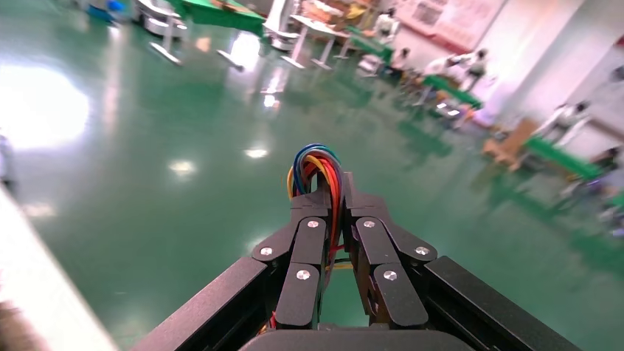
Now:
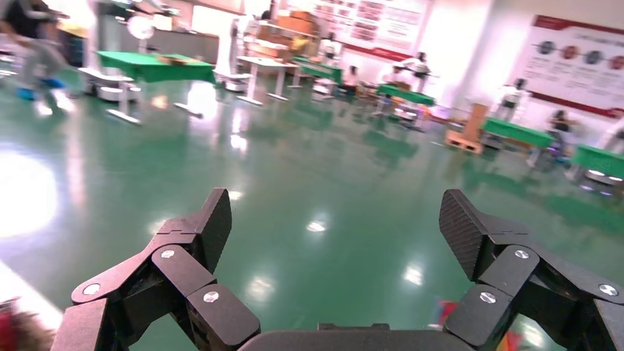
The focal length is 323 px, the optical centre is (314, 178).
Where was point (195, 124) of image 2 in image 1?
[233, 76]
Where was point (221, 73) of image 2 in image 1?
[270, 28]
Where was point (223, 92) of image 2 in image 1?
[268, 48]
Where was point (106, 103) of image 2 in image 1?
[151, 35]
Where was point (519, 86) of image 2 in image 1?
[580, 109]
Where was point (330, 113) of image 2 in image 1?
[370, 93]
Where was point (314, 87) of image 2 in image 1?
[360, 62]
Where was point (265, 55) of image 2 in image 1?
[318, 17]
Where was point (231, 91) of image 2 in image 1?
[275, 49]
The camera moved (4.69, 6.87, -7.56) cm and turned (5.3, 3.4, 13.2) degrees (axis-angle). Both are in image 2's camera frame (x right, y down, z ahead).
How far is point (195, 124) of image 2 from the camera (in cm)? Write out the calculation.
Same point in image 1: (233, 76)
Lens distortion: small
With the camera's turn undone = (233, 76) rotated by (-5.3, -3.4, -13.2) degrees = (197, 129)
Shift in y = 129 - 124 = 5 px, too small to triangulate
Depth by eye ≈ 369.4 cm
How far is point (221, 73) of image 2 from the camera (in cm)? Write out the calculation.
Same point in image 1: (270, 28)
Lens distortion: small
With the camera's turn undone = (270, 28) rotated by (-5.3, -3.4, -13.2) degrees = (223, 77)
Shift in y = 77 - 73 = 4 px, too small to triangulate
Depth by eye ≈ 523.1 cm
